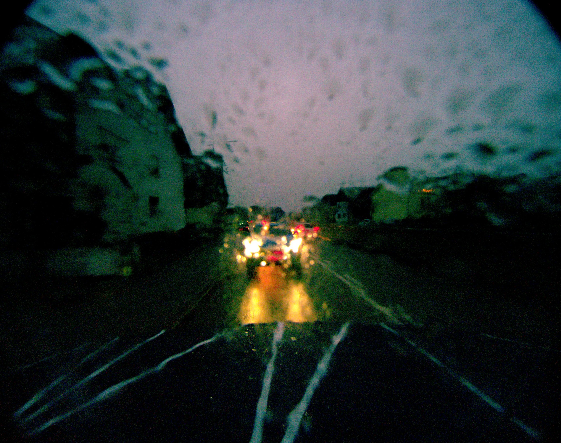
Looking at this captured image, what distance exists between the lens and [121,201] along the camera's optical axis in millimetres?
8453

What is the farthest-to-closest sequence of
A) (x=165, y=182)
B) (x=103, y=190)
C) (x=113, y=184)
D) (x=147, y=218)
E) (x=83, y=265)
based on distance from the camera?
1. (x=165, y=182)
2. (x=147, y=218)
3. (x=113, y=184)
4. (x=103, y=190)
5. (x=83, y=265)

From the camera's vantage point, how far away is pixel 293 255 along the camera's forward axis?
6114 mm

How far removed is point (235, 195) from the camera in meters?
52.0

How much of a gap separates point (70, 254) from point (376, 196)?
144 ft

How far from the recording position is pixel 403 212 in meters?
33.4

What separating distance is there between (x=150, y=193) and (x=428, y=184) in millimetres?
38804

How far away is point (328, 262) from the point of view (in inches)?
313

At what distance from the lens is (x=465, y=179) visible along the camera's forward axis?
2795 cm

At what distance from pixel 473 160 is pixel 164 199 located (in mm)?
36030

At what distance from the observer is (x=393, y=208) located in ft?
117

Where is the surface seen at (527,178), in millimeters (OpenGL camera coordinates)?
(42264, 7808, -33778)

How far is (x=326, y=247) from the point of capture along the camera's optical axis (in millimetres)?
11958

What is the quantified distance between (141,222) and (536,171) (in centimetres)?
2286

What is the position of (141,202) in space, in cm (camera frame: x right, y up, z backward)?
(-845, 128, -1185)

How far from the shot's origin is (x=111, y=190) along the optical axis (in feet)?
25.9

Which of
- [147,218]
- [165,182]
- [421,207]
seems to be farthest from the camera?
[421,207]

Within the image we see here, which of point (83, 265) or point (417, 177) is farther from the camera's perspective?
point (417, 177)

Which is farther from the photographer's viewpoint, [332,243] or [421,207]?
[421,207]

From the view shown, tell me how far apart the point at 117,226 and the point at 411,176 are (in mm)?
40997

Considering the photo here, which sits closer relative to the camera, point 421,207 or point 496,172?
point 496,172

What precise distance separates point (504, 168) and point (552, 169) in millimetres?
17469

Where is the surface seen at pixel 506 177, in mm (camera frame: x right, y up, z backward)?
(27029, 5528, -23620)
